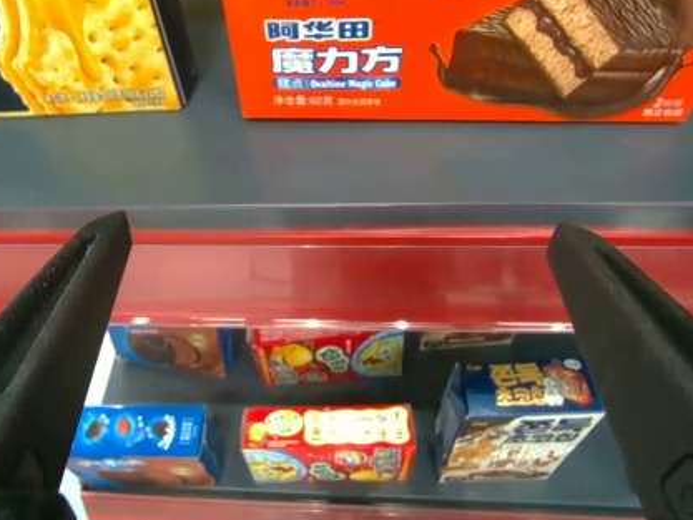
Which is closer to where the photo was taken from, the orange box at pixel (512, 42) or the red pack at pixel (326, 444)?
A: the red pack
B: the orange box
B
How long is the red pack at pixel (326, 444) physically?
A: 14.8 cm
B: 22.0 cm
A
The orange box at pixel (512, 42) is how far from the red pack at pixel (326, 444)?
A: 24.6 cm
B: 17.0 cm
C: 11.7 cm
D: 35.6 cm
D
